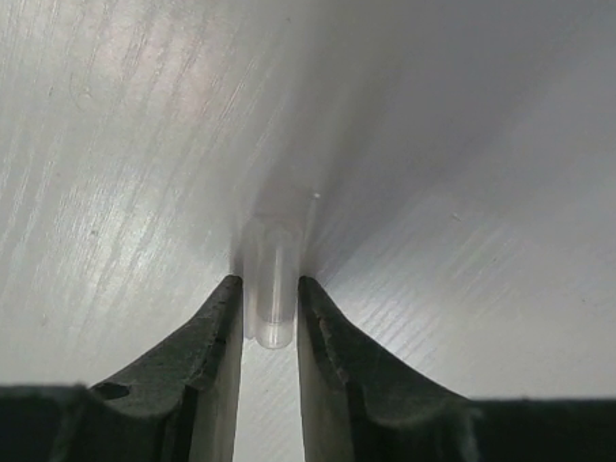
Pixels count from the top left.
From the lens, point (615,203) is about 5.0 in away.
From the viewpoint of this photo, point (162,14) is 4.1 in away.
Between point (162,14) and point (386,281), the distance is 3.5 in.
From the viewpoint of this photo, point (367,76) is 4.4 in away.
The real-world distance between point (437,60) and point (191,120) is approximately 2.1 in.
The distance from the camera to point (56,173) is 5.1 in.
